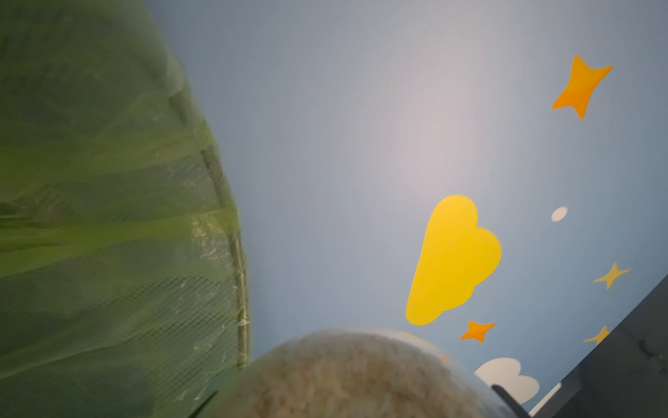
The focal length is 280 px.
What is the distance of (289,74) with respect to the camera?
10.62 inches

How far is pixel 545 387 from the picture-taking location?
61.8 cm

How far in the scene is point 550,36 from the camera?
0.856 feet

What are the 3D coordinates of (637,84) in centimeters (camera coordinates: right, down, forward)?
(32.1, -12.3, 28.5)

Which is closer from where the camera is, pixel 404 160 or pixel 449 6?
pixel 449 6

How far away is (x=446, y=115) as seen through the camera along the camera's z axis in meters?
0.294

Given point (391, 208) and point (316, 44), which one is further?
point (391, 208)

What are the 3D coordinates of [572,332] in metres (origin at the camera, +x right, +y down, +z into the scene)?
(0.466, 0.224, 0.503)

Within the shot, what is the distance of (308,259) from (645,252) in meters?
0.522

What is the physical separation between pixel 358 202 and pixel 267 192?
0.349 ft

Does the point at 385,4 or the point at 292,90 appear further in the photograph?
the point at 292,90

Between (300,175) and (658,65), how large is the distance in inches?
15.18

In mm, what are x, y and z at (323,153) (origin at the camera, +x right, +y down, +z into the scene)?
(-10, -54, 309)

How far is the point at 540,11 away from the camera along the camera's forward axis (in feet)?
0.822

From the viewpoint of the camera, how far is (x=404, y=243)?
37.6 centimetres

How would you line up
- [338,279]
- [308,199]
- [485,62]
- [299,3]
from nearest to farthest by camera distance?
[299,3]
[485,62]
[308,199]
[338,279]

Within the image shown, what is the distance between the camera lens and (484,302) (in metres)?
0.447

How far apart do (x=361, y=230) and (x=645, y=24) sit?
0.337 meters

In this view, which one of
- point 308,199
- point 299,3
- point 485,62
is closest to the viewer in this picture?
point 299,3

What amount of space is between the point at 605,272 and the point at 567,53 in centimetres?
35.5

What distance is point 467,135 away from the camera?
12.02 inches

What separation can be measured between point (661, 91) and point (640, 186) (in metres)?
0.119

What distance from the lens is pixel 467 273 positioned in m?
0.410
